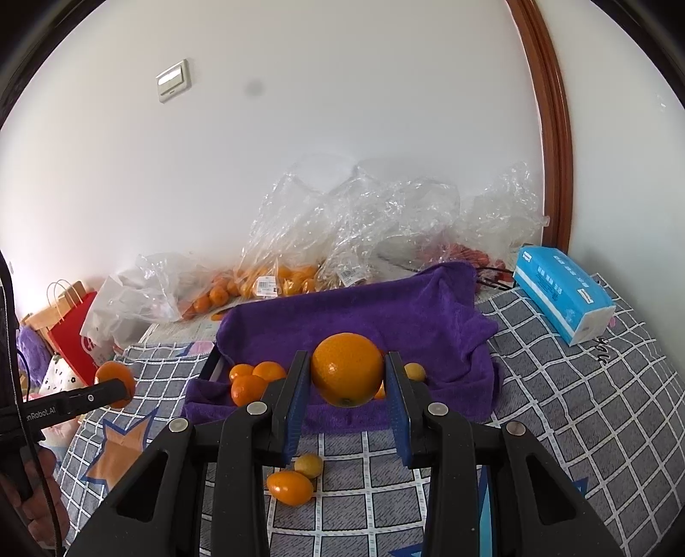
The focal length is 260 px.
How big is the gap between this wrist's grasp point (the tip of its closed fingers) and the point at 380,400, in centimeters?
11.1

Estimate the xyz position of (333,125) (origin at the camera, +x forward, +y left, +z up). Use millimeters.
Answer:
(419, 27, 309)

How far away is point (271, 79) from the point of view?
0.365 metres

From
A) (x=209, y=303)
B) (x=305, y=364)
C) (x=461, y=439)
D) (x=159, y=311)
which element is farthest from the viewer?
(x=209, y=303)

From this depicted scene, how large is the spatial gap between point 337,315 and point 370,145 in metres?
0.319

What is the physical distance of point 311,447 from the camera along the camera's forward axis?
22.3 cm

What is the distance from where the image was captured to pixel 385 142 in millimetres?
436

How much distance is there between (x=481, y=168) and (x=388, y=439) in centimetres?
51.1

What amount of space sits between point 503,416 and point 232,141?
1.996 feet

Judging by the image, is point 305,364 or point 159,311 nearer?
point 305,364

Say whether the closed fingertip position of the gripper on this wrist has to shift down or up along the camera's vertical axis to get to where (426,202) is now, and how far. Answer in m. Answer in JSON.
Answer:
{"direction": "up", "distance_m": 0.155}

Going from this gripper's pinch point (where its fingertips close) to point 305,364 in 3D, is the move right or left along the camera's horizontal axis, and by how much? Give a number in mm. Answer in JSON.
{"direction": "left", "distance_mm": 19}

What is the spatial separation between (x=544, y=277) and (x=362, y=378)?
31.1 cm

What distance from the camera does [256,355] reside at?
346 millimetres

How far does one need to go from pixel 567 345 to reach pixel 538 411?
0.115 metres

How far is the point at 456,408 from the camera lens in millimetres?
210

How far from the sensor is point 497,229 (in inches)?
16.51

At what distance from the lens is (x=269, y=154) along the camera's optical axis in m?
0.444

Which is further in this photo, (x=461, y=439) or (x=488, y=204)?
(x=488, y=204)

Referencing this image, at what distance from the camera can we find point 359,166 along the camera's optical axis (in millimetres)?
459

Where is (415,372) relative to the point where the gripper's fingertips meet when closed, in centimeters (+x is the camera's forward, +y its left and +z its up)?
(11.8, -6.6, -4.2)

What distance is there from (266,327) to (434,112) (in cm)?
49.1

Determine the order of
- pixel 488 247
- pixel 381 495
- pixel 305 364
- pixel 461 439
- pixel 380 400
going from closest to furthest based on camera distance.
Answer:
pixel 461 439 < pixel 305 364 < pixel 381 495 < pixel 380 400 < pixel 488 247

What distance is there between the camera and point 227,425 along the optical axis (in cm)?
6.6

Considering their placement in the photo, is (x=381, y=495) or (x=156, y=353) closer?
(x=381, y=495)

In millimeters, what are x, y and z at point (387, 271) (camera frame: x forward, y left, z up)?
(416, -63, 32)

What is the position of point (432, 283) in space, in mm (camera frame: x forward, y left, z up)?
(363, -120, 13)
